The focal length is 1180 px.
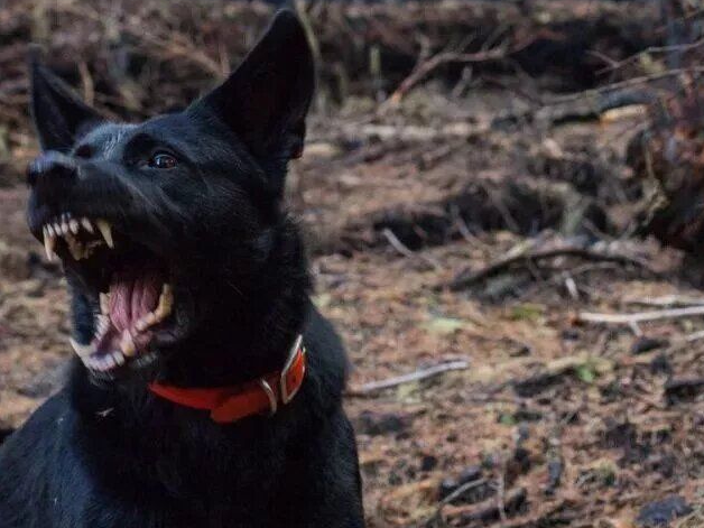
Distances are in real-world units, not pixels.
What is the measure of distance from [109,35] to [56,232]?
703 centimetres

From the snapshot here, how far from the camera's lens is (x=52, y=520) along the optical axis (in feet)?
10.9

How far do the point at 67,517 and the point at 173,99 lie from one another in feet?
22.1

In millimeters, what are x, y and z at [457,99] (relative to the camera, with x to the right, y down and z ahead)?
(908, -1412, 10101)

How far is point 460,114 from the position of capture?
9.73 meters

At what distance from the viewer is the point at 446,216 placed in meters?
8.05

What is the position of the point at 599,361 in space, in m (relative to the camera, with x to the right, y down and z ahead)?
(1.21, 0.48, 5.72)

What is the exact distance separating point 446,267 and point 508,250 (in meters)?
0.42

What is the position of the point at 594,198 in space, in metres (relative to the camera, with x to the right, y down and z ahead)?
(1.62, -0.43, 7.81)

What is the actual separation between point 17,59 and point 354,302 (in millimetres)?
4342

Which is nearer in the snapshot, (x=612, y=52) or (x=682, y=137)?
(x=682, y=137)

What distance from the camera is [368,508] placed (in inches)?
191

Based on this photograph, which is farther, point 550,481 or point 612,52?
point 612,52

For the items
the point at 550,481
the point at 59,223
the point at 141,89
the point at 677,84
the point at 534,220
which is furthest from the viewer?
the point at 141,89

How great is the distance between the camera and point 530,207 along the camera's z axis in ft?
26.2

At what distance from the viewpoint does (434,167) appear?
29.2 feet

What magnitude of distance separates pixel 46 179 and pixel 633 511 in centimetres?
276

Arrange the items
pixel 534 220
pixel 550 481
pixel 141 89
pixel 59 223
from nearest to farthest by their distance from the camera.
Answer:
pixel 59 223, pixel 550 481, pixel 534 220, pixel 141 89

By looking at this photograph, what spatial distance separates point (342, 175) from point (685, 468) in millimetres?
4679

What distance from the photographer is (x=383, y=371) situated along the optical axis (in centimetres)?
611

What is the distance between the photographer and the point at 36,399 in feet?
19.5

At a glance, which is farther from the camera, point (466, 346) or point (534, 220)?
point (534, 220)

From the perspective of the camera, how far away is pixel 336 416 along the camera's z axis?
3468 millimetres
